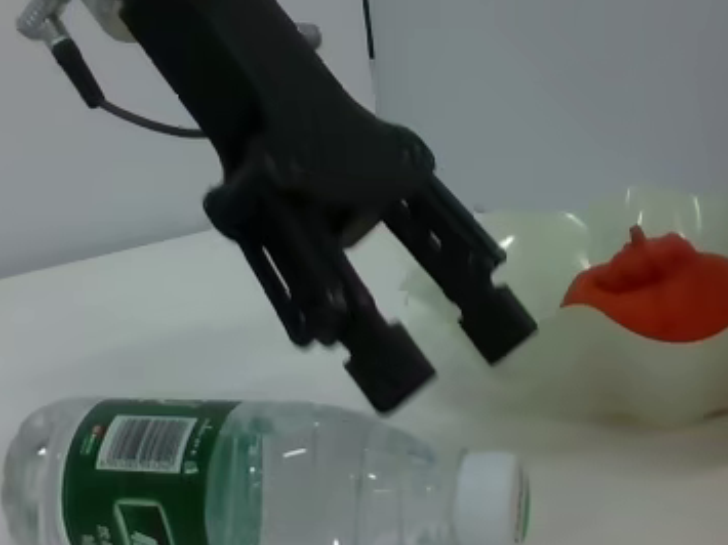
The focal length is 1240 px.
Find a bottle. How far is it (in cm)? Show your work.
Position in the image: (171, 492)
Opposite edges: (3, 486), (527, 503)
Size in pixels = sqrt((527 - 3)**2 + (503 - 486)**2) = 524 px
Actual size ~ 18.3 cm
Distance = focal length * actual size / size in pixels = 1240 * 18.3 / 524 = 43.3 cm
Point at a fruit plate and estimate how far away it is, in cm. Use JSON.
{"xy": [585, 365], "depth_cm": 48.4}
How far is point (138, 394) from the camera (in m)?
0.606
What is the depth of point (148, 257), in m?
0.863
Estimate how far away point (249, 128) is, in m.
0.349
